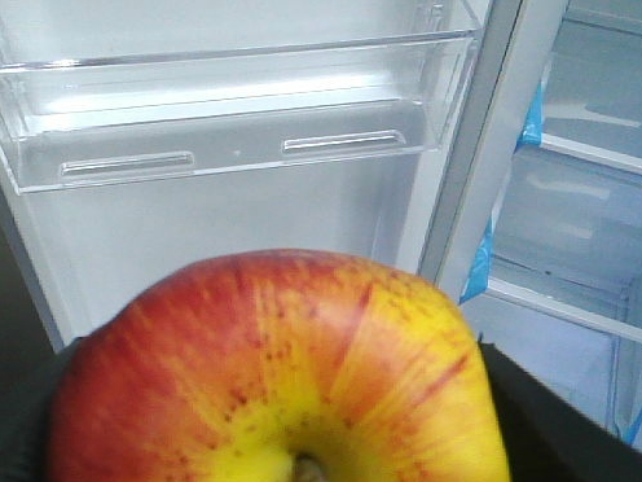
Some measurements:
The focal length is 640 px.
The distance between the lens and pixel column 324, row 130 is 42.5 centimetres.
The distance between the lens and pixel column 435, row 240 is 61.0 centimetres.
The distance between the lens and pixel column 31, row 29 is 38.1 centimetres.
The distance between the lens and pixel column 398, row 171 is 52.0 centimetres.
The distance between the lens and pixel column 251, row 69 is 42.9 centimetres.
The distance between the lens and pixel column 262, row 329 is 8.7 centimetres.
